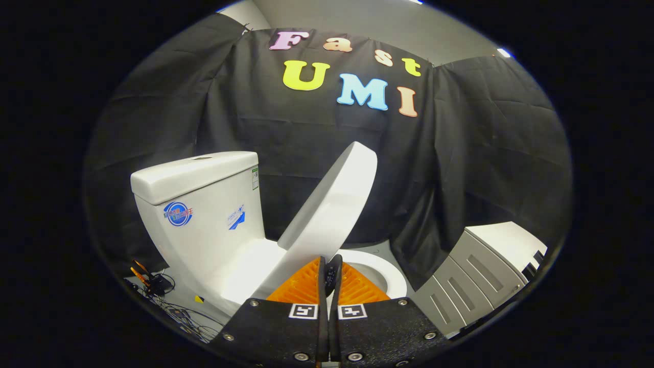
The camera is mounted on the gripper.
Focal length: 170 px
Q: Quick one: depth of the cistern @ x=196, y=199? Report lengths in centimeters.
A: 19.5
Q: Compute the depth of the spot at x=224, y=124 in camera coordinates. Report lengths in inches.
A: 31.8
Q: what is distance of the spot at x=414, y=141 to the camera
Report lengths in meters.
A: 1.053
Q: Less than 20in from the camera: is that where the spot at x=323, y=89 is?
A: No
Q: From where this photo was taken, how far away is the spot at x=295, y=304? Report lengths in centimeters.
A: 6.8
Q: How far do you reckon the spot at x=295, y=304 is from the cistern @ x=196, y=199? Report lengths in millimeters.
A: 232
